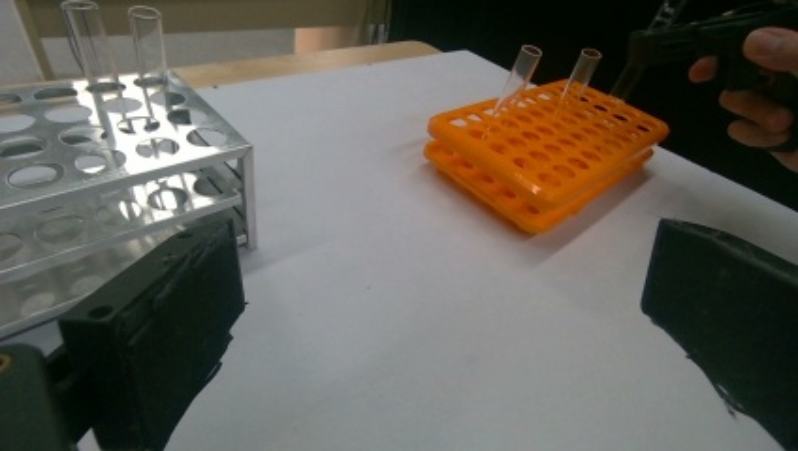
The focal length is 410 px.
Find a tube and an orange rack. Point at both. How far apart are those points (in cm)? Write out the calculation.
Tube: at (89, 42), depth ~ 21.0 cm
Orange rack: at (535, 155), depth ~ 31.9 cm
Offset across the image ~ 27.0 cm
Depth offset = 31.9 - 21.0 = 10.9 cm
Distance = sqrt(offset across the image**2 + depth offset**2) = sqrt(27.0**2 + 10.9**2) = 29.1 cm
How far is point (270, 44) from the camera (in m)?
2.215
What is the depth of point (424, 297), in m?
0.251
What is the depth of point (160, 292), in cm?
6.4
